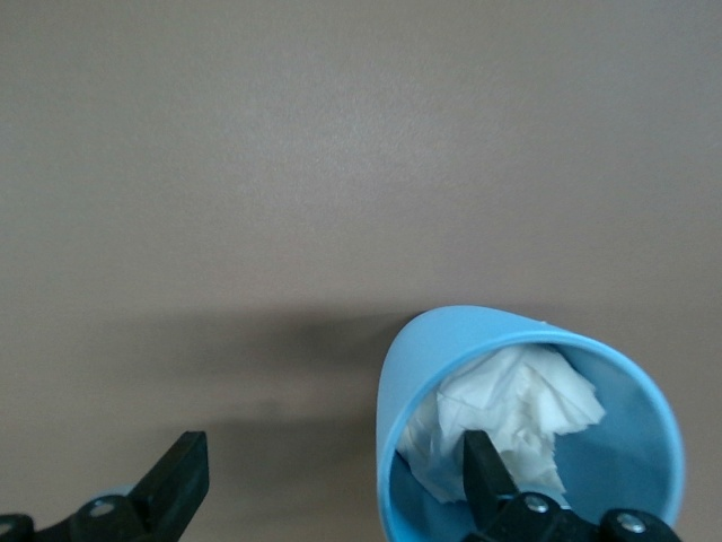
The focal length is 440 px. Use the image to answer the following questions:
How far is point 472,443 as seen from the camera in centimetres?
13.9

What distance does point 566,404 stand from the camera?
0.472ft

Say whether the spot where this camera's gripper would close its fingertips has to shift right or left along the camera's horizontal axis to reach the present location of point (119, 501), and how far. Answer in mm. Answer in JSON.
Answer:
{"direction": "left", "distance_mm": 50}

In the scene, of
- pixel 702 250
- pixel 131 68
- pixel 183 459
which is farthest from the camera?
pixel 702 250

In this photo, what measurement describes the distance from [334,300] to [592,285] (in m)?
0.126

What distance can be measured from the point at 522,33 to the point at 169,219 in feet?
0.599

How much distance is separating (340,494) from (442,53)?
8.50 inches

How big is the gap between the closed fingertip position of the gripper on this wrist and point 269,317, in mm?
69

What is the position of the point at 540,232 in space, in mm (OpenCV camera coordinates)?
(84, -21, 208)

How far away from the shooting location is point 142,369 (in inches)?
8.10

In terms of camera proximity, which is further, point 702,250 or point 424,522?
point 702,250

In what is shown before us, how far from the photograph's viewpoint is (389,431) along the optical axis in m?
0.117

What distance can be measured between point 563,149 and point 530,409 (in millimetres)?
125

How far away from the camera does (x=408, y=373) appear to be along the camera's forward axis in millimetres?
139

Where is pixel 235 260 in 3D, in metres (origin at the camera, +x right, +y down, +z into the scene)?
(-0.060, -0.007, 0.202)

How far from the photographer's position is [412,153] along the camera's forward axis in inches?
7.93

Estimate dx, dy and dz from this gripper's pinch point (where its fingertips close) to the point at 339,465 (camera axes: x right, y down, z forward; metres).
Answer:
(-0.002, 0.031, 0.051)

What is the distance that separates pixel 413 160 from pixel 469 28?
64mm

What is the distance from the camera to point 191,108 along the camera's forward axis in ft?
0.639

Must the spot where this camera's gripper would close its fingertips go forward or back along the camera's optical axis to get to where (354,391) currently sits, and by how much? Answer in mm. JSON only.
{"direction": "forward", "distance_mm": 47}

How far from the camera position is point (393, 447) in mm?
117

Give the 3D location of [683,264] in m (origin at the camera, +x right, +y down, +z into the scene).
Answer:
(0.157, -0.005, 0.213)

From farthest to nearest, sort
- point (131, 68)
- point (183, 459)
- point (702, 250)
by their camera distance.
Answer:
point (702, 250) → point (131, 68) → point (183, 459)

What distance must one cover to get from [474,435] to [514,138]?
0.135 metres

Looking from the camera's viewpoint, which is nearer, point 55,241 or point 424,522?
point 424,522

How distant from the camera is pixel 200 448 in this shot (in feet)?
0.469

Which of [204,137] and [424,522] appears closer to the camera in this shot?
[424,522]
